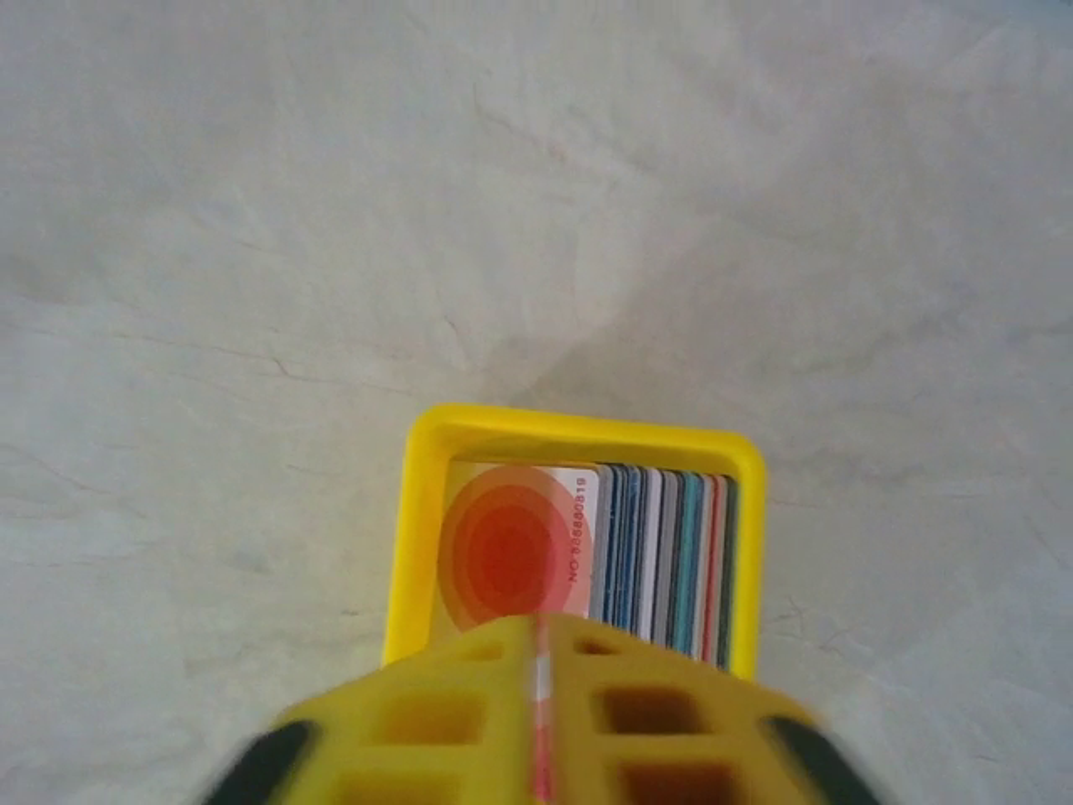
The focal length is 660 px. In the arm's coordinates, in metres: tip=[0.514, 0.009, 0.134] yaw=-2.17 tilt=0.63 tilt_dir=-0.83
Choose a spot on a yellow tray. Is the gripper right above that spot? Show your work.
Yellow tray: at (448, 431)
Going straight down, the gripper lands at: (485, 582)
Error right in the picture ≈ -0.010 m
Error up in the picture ≈ 0.040 m
Picture right, in the arm's axes = (cos(yaw), sin(yaw)) = (cos(-2.17), sin(-2.17)) = (-0.564, -0.826)
Picture up, in the arm's axes = (-sin(yaw), cos(yaw)) = (0.826, -0.564)
Move = error right × picture right + error up × picture up = -0.010 × (-0.564, -0.826) + 0.040 × (0.826, -0.564) = (0.039, -0.014) m
Goal = tip + move = (0.514, 0.009) + (0.039, -0.014) = (0.553, -0.005) m
Distance to move = √(0.039² + (-0.014)²) = 0.041 m
Lined up (within 0.02 m)? 0.041 ≥ 0.02, so no
